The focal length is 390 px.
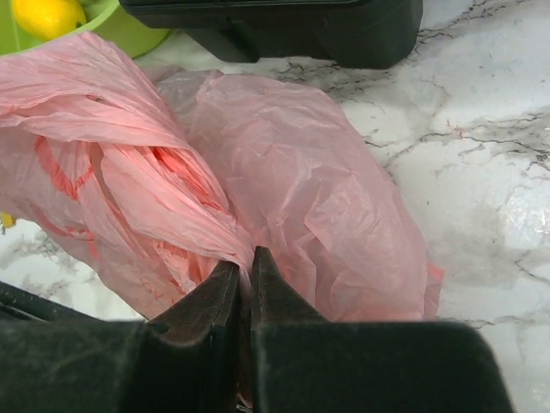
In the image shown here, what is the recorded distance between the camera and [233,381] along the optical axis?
0.288 ft

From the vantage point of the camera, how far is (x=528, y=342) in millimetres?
225

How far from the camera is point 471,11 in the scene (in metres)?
0.266

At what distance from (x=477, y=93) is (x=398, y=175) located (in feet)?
0.241

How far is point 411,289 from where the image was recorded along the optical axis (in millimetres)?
141

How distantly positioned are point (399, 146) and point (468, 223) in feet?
0.227

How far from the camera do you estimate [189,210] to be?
0.129m

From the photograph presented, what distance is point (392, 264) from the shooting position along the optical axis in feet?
0.455

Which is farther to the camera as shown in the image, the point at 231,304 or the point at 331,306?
the point at 331,306

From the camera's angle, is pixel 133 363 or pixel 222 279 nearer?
pixel 133 363

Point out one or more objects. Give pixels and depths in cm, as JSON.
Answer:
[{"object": "plastic bag", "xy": [274, 156], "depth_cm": 15.7}]

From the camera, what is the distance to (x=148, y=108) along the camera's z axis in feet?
0.499

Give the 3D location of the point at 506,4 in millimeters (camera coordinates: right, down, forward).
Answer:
(155, -135, 258)

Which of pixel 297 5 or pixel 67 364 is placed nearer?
pixel 67 364

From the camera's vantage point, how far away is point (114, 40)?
1.118ft

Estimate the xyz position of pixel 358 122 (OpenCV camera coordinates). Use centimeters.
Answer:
(6.2, -6.2, 28.8)

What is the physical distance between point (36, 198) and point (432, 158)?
0.236 m

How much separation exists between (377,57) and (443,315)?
0.580ft
